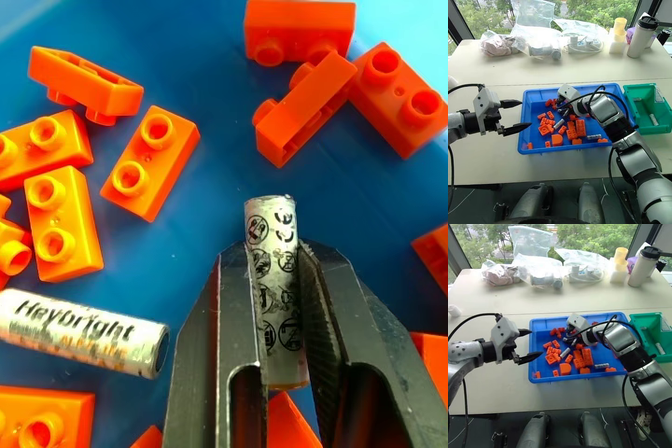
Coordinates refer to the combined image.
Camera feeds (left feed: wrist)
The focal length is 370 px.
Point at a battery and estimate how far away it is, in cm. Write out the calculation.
Position in the image: (273, 289)
Endpoints: (268, 196), (284, 389)
Size in pixels = √((284 - 268)² + (389 - 196)²) = 194 px
Actual size ≈ 4.6 cm
Distance from the camera = focal length × actual size / size in pixels = 370 × 4.6 / 194 = 8.8 cm
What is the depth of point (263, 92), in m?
0.116
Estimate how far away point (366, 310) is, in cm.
6.7
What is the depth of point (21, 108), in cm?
12.2
